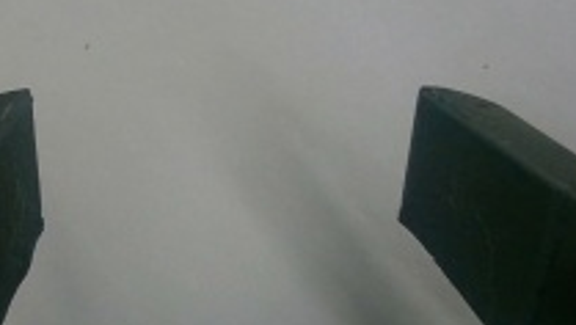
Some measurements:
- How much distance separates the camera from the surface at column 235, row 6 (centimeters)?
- 17.6 centimeters, roughly.
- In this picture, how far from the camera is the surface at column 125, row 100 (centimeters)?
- I'd say 16.9 centimeters.
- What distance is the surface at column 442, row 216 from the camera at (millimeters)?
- About 100 millimeters from the camera.
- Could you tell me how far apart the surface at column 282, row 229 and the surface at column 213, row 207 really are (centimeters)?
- Approximately 1.9 centimeters.
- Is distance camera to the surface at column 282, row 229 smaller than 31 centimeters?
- Yes.
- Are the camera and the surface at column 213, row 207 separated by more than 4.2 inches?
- Yes.
